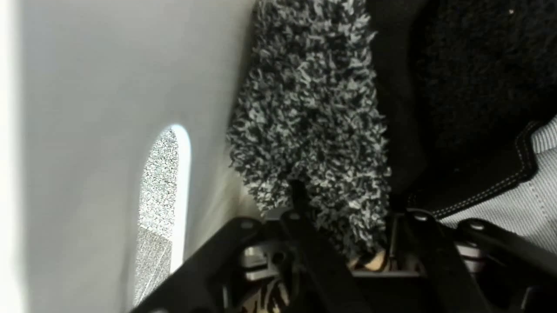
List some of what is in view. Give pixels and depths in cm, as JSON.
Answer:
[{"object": "sock", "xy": [313, 95], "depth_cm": 12.8}]

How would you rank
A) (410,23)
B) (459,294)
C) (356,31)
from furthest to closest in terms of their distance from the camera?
1. (410,23)
2. (356,31)
3. (459,294)

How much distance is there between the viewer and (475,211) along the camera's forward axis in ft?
0.469

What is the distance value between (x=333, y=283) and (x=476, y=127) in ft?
0.366

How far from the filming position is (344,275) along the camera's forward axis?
0.086m

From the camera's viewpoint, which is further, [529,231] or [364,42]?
[529,231]

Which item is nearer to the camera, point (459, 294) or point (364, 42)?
point (459, 294)

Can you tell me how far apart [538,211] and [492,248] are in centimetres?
4.9

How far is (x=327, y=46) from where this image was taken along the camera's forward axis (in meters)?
0.123

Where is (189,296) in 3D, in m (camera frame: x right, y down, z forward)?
(-0.024, 0.037, 0.084)

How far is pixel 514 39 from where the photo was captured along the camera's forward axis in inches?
5.24

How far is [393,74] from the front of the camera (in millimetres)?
141

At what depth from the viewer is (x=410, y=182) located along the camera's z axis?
15.6 centimetres

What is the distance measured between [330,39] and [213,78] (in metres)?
0.047

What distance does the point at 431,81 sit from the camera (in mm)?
144

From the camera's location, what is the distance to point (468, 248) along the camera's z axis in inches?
4.49

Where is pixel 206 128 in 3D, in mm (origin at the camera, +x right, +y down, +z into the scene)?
(-27, -11, 118)

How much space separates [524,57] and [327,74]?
0.086 meters
